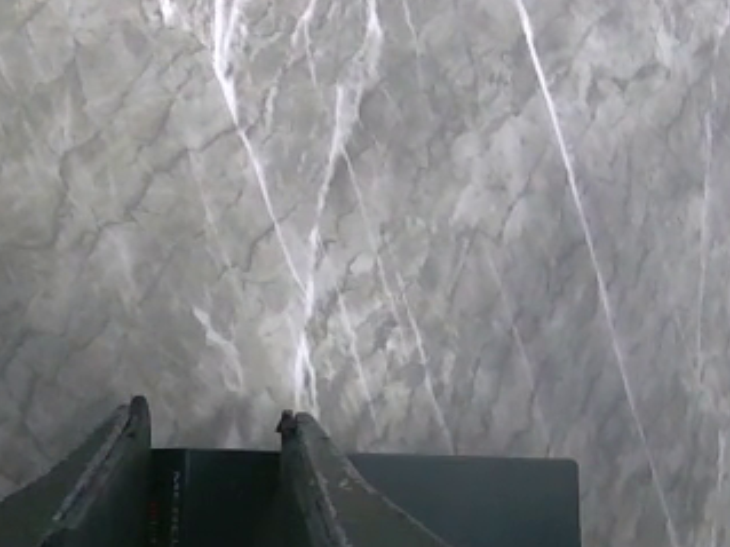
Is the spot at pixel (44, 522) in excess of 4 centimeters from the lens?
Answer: Yes.
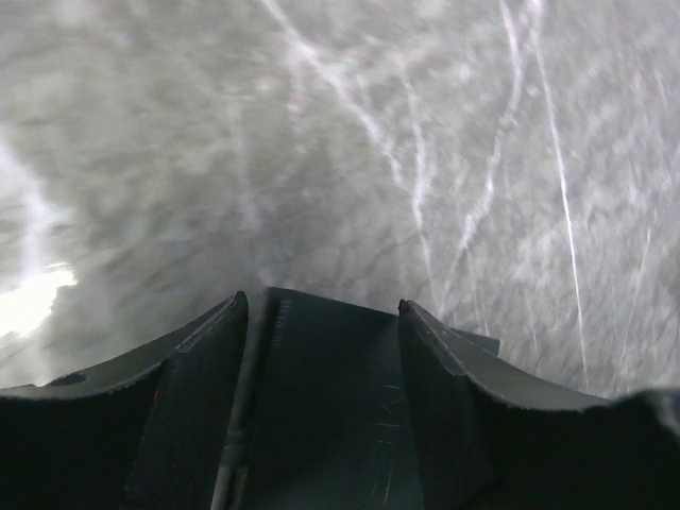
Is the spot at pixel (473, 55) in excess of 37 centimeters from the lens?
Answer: No.
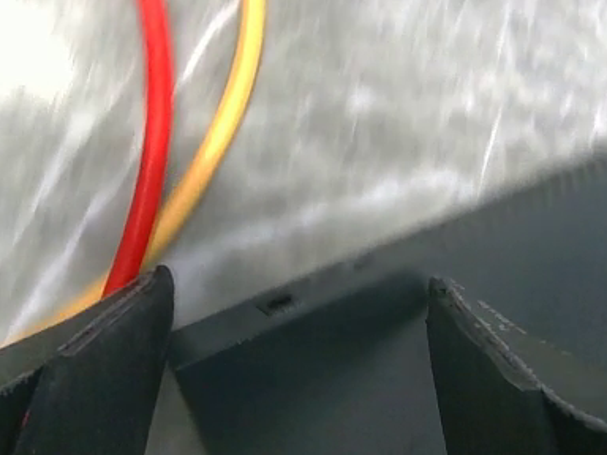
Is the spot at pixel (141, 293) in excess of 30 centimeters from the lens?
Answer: No.
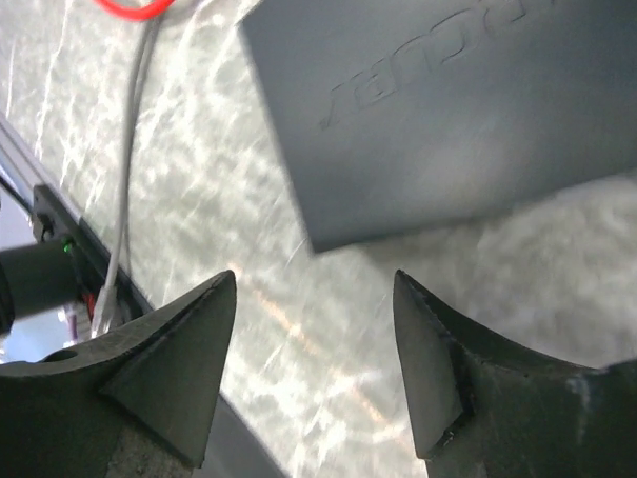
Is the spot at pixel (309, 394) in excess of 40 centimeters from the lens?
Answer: No.
